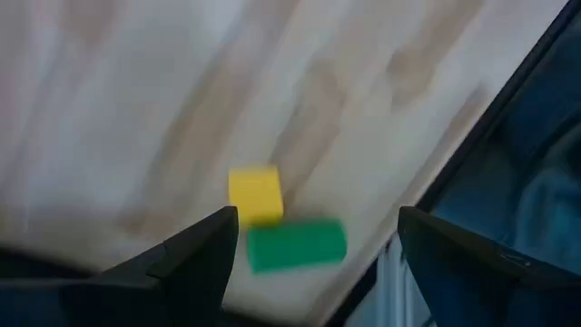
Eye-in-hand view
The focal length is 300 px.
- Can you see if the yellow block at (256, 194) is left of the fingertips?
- Yes
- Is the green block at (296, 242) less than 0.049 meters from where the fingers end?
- No
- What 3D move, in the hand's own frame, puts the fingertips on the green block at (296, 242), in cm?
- Left 1 centimeter; down 5 centimeters; forward 6 centimeters
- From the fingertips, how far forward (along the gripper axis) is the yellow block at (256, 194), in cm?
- 6 centimeters
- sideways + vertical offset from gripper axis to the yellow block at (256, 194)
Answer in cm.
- Left 3 centimeters; down 2 centimeters
